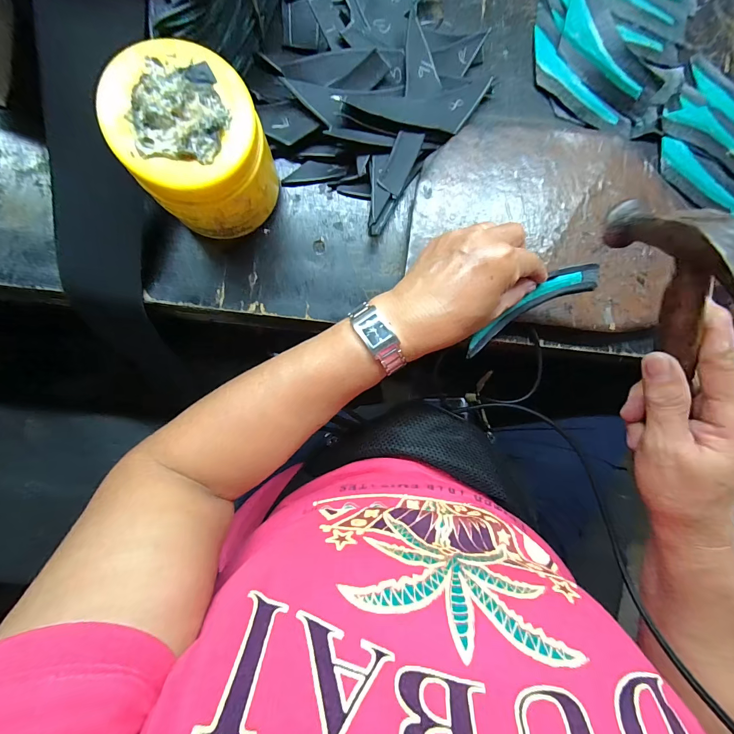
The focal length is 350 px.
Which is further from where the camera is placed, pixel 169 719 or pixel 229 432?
pixel 229 432

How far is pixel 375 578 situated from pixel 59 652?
13.4 centimetres

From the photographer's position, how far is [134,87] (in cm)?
21.4

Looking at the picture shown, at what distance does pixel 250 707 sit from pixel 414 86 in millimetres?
405

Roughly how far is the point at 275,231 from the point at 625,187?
0.315m

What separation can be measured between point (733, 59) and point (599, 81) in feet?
0.473

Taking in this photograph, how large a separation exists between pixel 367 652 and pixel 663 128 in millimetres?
478

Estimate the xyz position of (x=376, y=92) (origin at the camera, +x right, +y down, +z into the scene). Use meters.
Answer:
(0.008, -0.224, 0.288)

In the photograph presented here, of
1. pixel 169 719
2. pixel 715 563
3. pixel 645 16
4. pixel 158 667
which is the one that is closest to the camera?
pixel 169 719

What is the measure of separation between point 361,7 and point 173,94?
186mm

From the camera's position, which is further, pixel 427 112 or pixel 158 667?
pixel 427 112

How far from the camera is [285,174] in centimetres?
32.1

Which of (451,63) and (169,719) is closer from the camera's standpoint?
(169,719)

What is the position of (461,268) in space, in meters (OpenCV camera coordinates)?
(0.065, -0.067, 0.241)

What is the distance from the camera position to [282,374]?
0.829 ft

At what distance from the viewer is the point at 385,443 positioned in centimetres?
33.6

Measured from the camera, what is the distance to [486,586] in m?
0.194

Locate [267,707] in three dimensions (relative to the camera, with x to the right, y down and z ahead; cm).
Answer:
(-3.7, 12.7, 13.3)

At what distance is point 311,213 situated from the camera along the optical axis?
32.0 cm

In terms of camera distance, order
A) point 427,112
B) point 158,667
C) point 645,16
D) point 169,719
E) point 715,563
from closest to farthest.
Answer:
point 169,719
point 158,667
point 715,563
point 427,112
point 645,16

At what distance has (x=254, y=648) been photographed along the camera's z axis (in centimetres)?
15.1

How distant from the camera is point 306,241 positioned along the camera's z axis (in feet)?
1.047

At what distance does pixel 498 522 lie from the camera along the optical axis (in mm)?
253
